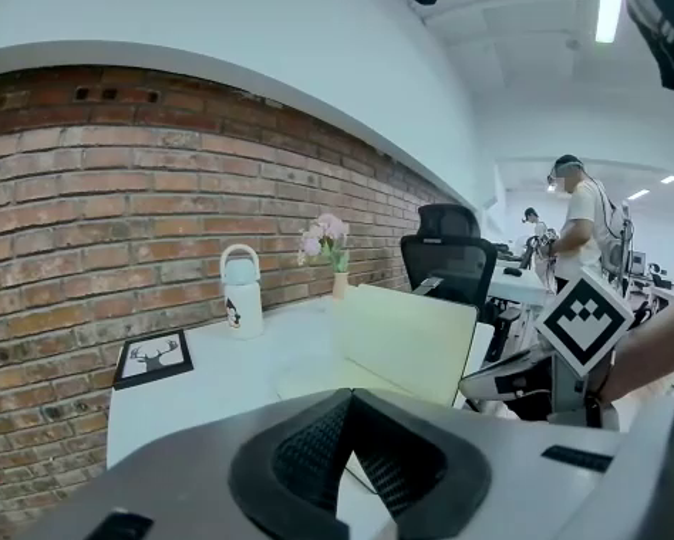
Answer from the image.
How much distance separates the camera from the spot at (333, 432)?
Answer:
8.1 cm
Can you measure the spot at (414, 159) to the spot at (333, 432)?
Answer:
126.8 cm
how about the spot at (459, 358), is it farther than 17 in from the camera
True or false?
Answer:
False
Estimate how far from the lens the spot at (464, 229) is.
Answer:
83.1 cm
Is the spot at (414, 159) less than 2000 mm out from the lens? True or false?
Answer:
True
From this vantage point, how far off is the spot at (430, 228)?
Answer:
94.2 cm
